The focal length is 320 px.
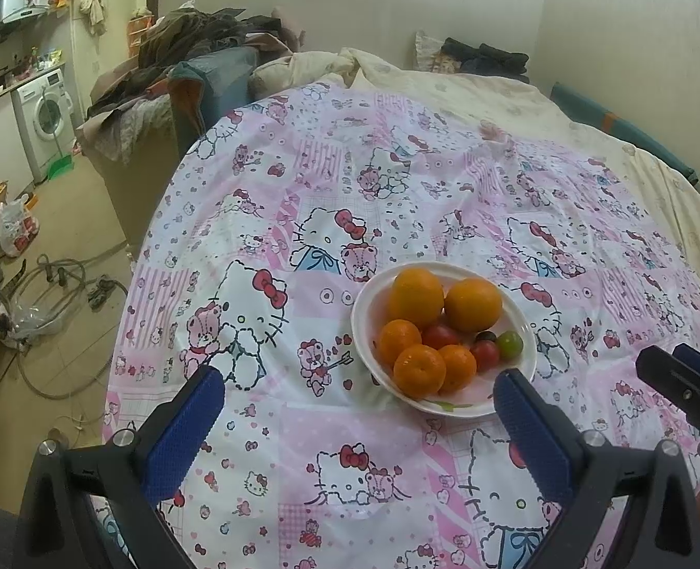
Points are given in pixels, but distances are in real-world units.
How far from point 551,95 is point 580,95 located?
19.1 cm

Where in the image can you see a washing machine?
[47, 117]

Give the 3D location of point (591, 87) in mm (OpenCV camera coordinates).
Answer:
(1178, -959, 1003)

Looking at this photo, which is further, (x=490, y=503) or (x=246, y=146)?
(x=246, y=146)

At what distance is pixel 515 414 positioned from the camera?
0.267 ft

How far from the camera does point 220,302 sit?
0.944 ft

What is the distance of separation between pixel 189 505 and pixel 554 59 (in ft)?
6.900

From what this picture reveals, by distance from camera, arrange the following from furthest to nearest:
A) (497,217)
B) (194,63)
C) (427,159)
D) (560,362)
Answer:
(427,159) → (497,217) → (194,63) → (560,362)

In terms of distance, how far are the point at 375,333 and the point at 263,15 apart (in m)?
1.482

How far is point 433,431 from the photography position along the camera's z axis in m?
0.249

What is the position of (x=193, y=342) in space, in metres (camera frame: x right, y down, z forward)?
(-0.144, 0.053, 0.266)

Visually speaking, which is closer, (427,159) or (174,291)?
(174,291)

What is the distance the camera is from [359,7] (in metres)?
1.097

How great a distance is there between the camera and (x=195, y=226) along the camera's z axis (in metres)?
0.383

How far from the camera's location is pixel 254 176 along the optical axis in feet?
1.467

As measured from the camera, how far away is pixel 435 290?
0.990 ft

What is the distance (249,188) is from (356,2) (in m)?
1.376

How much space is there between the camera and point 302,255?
0.362 metres
